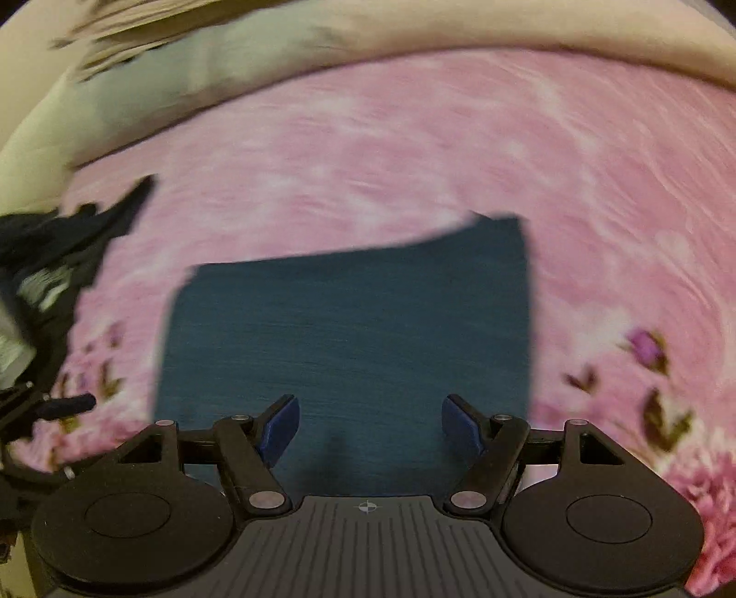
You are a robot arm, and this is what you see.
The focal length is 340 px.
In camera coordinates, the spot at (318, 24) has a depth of 36.9 centimeters.
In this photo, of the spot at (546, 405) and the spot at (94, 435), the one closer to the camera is the spot at (546, 405).
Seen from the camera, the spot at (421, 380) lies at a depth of 24.1 centimeters.
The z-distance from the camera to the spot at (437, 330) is 25.2 centimeters.
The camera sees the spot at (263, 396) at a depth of 26.6 centimeters.
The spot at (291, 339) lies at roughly 27.9 centimeters from the camera.
